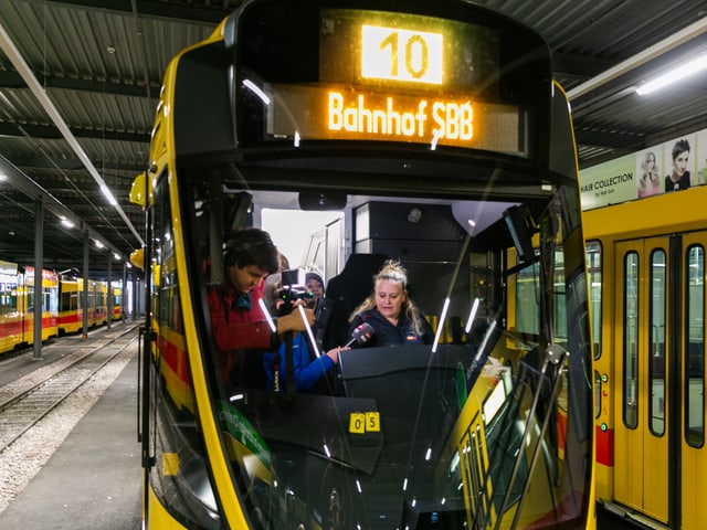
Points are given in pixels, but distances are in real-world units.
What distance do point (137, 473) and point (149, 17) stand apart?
496cm

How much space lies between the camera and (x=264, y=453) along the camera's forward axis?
90.8 inches

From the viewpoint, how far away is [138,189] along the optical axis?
10.5 feet

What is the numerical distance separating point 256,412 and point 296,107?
4.18 ft

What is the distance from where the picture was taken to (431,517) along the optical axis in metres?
2.26

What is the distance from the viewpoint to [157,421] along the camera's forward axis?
2.47 meters

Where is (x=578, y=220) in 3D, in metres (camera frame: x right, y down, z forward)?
(0.94, -0.19, 2.43)

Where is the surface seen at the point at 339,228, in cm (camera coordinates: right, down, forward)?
(-7, -19, 303)

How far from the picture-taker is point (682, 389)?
385 cm

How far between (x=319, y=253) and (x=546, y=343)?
1.19 m

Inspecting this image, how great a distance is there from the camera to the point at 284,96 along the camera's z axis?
2229 mm

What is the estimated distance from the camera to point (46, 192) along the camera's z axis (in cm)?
1666

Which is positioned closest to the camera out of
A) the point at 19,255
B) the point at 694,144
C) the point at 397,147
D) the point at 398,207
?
the point at 397,147

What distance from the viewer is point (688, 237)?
151 inches

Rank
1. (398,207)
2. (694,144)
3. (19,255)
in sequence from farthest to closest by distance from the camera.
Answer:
(19,255)
(694,144)
(398,207)

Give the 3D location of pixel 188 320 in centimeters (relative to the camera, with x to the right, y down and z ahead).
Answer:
(-60, 20, 210)

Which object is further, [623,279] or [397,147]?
[623,279]

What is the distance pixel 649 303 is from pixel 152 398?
3.42m

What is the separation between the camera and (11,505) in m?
5.34

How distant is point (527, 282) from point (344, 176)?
111cm

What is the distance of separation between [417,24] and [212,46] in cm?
82

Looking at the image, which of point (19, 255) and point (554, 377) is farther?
point (19, 255)

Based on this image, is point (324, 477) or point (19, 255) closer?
point (324, 477)
